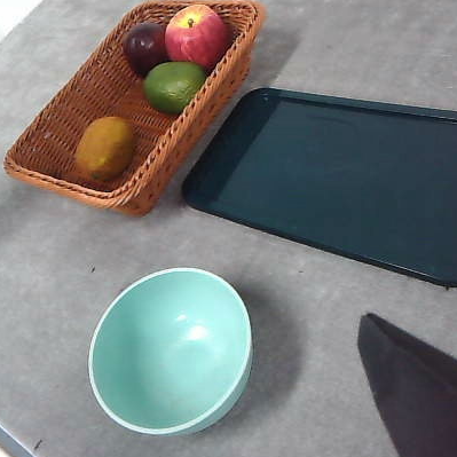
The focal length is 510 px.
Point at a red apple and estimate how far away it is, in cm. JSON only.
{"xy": [198, 36], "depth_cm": 54.7}
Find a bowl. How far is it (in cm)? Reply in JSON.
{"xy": [171, 345], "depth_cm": 40.4}
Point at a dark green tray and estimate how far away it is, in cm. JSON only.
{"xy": [400, 188], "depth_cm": 42.4}
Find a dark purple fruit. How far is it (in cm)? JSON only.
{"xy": [144, 53], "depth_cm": 59.0}
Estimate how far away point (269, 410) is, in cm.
36.0
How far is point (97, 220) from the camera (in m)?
0.535
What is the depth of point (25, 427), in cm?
42.1
